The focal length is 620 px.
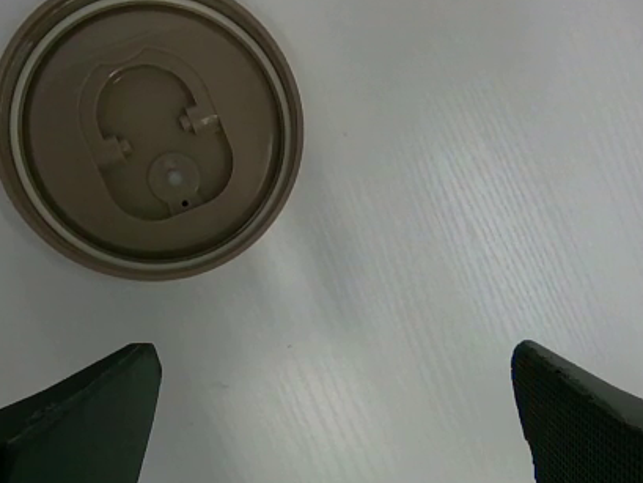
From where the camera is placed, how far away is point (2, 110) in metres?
0.234

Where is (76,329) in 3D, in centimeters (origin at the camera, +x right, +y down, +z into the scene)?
(-10.0, 3.6, 24.9)

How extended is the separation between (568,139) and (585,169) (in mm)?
16

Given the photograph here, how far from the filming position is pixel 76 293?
0.815ft

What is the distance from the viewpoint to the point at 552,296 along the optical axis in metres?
0.285

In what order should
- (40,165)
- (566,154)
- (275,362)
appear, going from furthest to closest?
(566,154) → (275,362) → (40,165)

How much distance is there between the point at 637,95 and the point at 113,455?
0.908 feet

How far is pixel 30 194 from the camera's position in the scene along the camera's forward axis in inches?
9.35

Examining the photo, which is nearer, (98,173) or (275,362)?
(98,173)

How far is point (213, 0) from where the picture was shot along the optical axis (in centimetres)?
24.5

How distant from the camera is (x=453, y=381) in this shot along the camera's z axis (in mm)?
278

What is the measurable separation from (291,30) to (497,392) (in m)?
0.185

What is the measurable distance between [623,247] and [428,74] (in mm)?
124

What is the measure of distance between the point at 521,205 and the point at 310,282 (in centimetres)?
10.3

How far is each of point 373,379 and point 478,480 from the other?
7.3 cm

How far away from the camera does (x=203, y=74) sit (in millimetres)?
246

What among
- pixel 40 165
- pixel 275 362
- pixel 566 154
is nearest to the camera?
pixel 40 165

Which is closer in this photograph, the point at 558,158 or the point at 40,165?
the point at 40,165

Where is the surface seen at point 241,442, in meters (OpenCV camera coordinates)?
(-0.035, 0.088, 0.262)

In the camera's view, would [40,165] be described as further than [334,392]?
No

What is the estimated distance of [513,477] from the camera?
0.933 feet

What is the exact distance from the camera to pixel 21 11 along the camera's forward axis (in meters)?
0.242

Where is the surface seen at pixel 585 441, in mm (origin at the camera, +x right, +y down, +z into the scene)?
(46, 35, 104)
